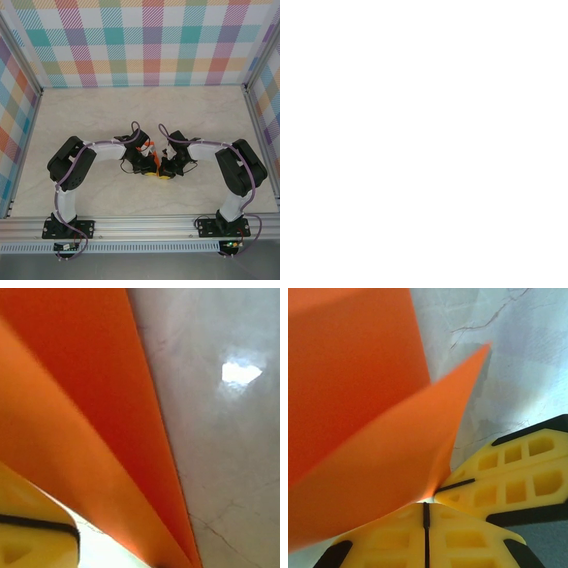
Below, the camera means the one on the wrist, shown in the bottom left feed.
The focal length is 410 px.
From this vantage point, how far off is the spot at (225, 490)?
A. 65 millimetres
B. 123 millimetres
A
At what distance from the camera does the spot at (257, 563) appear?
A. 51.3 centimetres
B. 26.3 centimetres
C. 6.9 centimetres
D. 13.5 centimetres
C
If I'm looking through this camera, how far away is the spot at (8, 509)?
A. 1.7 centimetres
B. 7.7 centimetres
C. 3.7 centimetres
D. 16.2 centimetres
B
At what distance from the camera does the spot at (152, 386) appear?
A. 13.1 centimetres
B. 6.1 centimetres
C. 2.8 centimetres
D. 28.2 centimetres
B
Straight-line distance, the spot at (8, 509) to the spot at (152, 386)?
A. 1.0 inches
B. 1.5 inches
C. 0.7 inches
B
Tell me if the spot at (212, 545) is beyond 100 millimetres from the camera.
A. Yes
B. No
B
